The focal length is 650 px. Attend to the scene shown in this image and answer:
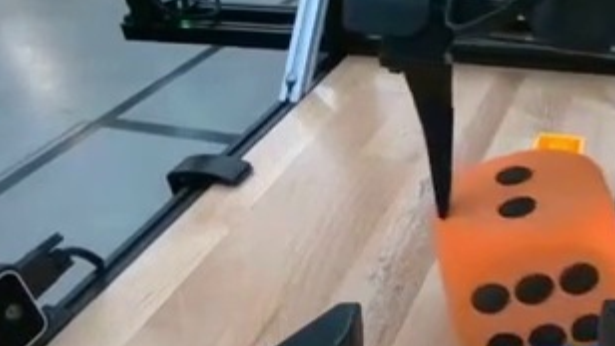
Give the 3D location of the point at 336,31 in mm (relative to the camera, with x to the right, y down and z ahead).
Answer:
(31, -140, 654)

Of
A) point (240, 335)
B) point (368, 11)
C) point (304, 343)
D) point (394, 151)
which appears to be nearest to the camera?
point (304, 343)

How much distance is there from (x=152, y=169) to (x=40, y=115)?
0.767m

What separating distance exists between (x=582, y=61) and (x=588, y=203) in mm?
339

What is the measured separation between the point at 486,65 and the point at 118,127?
2103mm

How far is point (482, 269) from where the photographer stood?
0.267 meters

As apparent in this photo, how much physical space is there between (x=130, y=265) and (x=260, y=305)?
9.9cm

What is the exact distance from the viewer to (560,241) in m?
0.255

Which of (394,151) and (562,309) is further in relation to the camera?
(394,151)

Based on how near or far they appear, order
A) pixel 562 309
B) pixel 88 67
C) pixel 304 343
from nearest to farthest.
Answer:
1. pixel 304 343
2. pixel 562 309
3. pixel 88 67

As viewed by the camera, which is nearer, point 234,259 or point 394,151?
point 234,259

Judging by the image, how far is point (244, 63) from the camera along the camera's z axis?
2.917m

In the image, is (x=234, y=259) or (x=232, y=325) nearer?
(x=232, y=325)

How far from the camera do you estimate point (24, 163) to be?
237.2cm

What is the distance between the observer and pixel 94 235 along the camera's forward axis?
1920 mm

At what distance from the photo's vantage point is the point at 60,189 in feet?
7.162

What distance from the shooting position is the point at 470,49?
23.80 inches

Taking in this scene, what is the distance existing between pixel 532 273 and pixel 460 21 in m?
0.108

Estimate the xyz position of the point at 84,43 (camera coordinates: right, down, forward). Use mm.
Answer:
(-1060, -625, 3402)

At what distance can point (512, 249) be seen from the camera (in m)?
0.261

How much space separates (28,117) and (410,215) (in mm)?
2560

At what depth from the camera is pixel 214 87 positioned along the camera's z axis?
2.736 m

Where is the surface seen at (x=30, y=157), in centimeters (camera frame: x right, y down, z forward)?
(-93.6, -4.9, 241.3)
